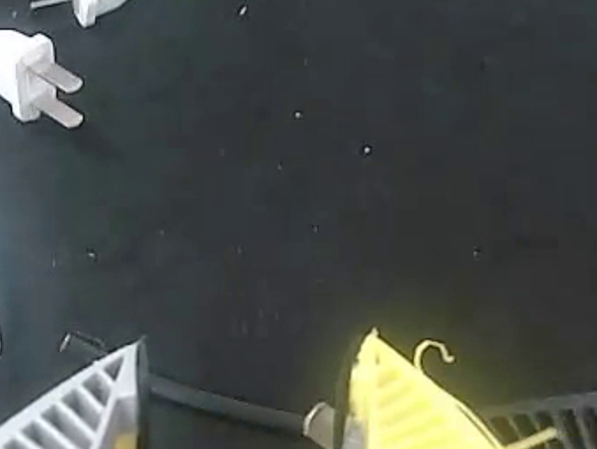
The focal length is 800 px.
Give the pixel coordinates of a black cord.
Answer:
(213, 409)

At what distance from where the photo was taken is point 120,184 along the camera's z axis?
226 millimetres

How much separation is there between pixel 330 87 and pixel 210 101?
0.040 metres

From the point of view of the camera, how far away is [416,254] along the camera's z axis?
0.239 metres

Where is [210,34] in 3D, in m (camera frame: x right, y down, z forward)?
(-0.028, -0.061, 0.258)

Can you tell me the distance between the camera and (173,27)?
0.840ft

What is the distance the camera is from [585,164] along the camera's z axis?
0.882ft

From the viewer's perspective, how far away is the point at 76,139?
0.229m

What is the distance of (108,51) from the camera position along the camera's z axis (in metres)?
0.245

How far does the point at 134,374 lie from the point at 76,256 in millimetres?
114

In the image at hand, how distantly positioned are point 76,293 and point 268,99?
0.087 meters

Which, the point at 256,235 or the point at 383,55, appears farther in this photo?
the point at 383,55

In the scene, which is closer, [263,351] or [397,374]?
[397,374]

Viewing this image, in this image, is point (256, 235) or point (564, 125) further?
point (564, 125)

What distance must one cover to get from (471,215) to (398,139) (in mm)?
32

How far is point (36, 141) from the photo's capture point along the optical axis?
225 mm

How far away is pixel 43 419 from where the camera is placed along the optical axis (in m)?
0.097

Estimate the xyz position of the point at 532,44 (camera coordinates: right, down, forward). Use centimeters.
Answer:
(8.0, -6.2, 28.8)
